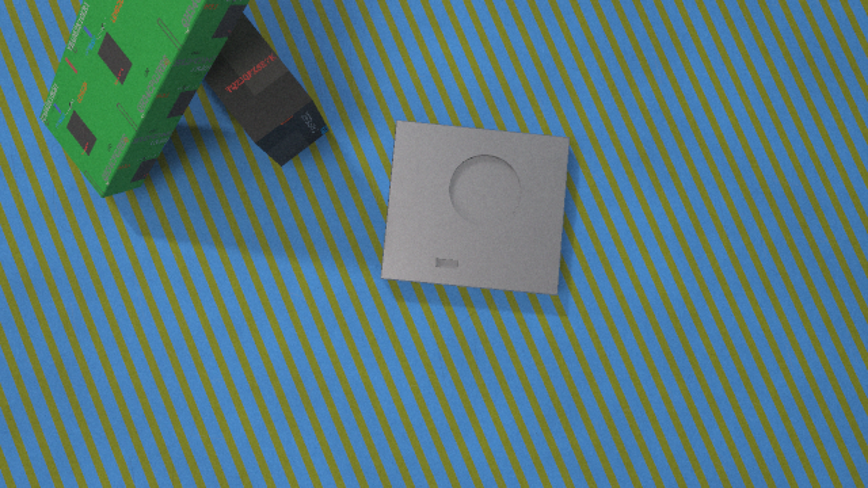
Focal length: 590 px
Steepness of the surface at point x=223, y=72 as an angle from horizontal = 0°
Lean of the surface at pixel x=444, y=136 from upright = 90°
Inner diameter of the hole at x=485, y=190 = 3.7 centimetres
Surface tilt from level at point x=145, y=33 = 39°
